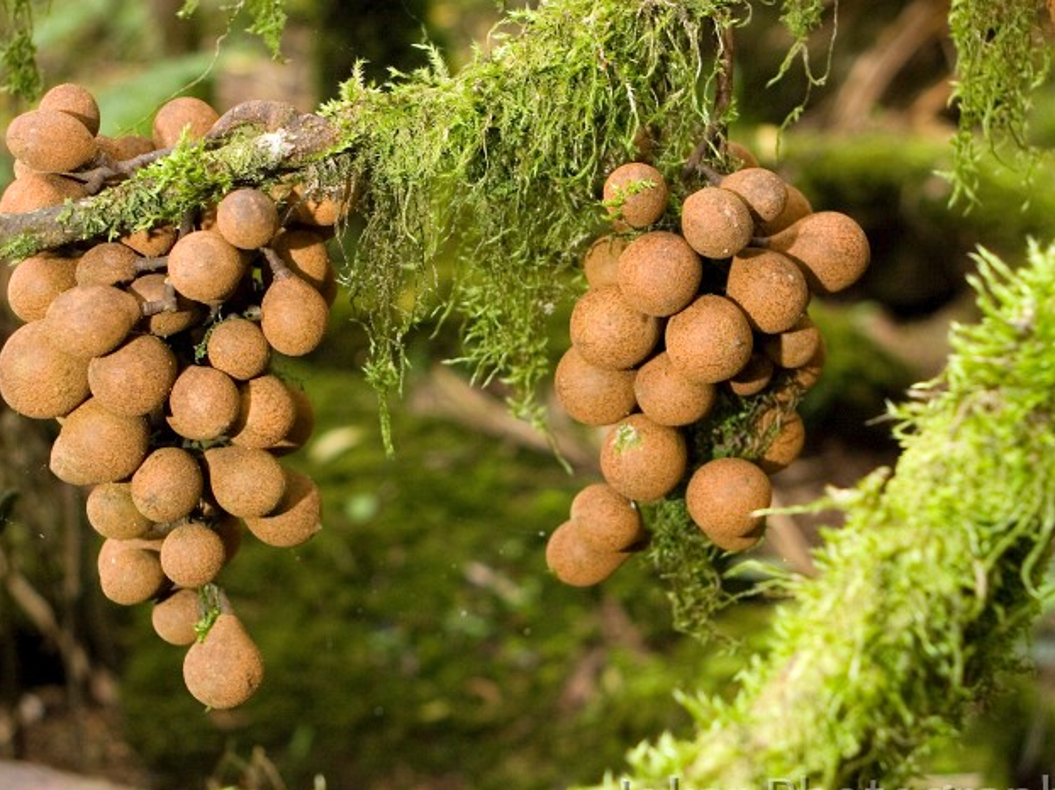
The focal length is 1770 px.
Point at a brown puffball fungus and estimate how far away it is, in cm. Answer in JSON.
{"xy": [825, 250], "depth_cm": 38.4}
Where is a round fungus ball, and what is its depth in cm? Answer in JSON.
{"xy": [223, 665], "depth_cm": 38.1}
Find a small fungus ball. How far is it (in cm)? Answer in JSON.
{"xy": [39, 375], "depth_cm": 36.7}
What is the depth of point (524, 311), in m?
0.44
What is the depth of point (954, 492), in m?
0.33
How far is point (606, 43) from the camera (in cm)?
38.6
